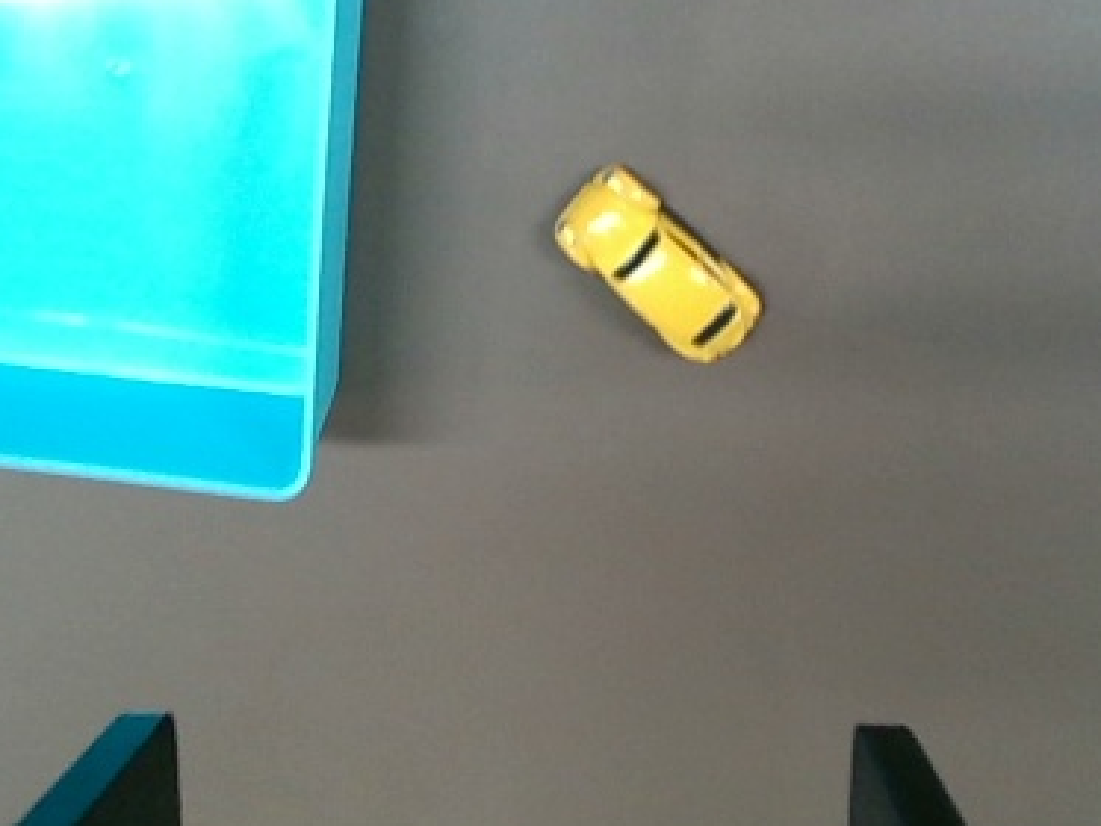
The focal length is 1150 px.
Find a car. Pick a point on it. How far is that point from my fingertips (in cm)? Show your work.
Where the fingertips would meet: pixel (516, 790), depth ≈ 16.4 cm
Car: pixel (659, 264), depth ≈ 52.6 cm
Ahead = object depth − fingertip depth = 52.6 − 16.4 = 36.2 cm
Right of the fingertips ≈ 4.3 cm
Down from the fingertips ≈ -10.5 cm
Distance = √(ahead² + right² + down²) = √(36.2² + 4.3² + (-10.5)²) = 37.9 cm
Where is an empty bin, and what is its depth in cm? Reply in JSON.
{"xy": [22, 438], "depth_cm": 50.4}
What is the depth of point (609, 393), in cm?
57.9
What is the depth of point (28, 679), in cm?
62.6
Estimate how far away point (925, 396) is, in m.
0.579
